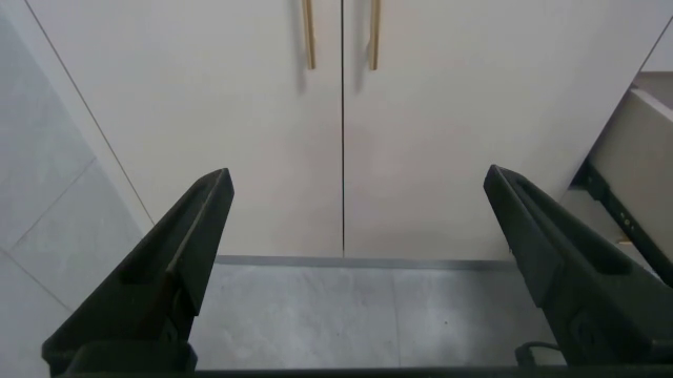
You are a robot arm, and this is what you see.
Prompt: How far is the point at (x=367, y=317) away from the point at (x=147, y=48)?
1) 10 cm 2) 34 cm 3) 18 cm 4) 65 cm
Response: 4)

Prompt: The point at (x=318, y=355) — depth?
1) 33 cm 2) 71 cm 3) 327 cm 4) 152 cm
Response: 2)

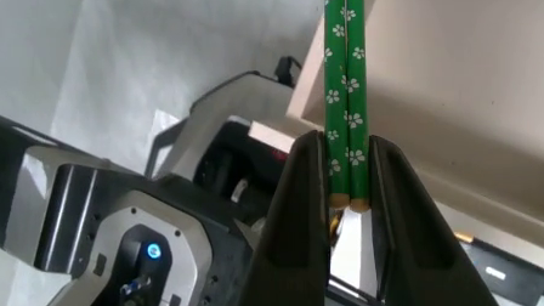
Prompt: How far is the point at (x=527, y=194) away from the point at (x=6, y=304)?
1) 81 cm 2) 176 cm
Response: 2)

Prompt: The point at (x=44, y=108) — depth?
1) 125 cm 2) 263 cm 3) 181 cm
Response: 1)

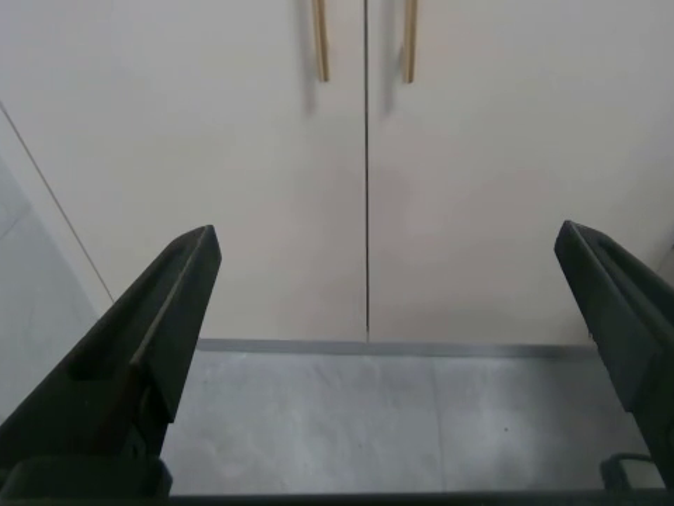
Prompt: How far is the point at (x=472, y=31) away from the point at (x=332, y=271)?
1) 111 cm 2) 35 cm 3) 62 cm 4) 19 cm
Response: 2)

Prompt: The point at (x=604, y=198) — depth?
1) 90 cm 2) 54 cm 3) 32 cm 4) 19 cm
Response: 2)

